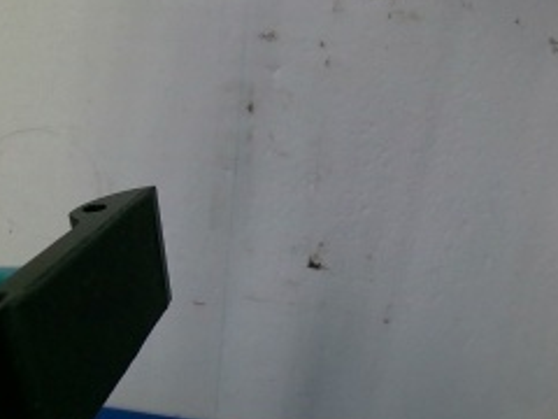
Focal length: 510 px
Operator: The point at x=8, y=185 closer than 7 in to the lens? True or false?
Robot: false
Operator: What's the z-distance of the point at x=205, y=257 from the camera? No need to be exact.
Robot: about 24 cm
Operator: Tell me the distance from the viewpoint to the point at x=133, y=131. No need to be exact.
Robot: about 24 cm
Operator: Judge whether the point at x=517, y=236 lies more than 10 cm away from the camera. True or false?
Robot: true
